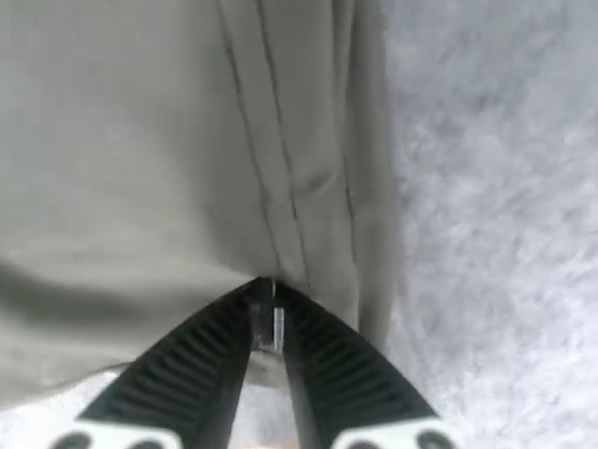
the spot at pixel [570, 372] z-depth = 16 cm
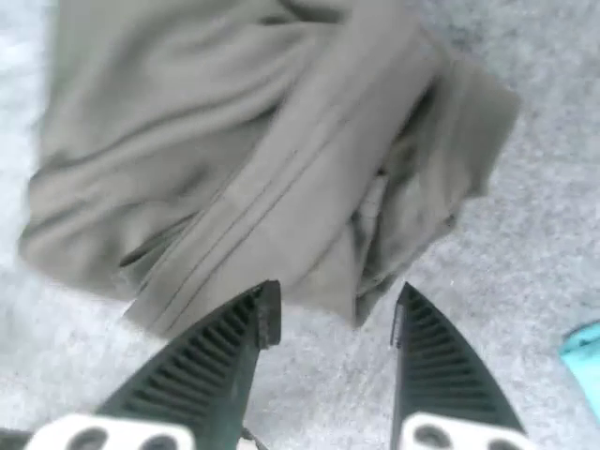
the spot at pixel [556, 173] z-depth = 18 cm
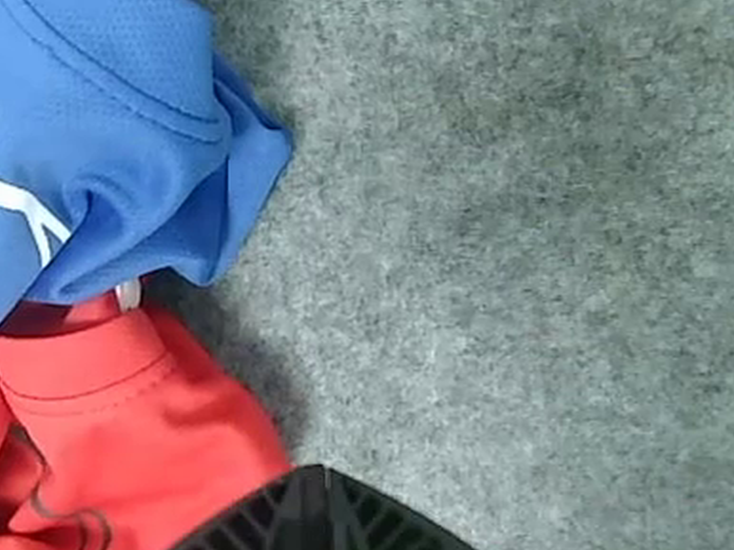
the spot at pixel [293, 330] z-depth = 24 cm
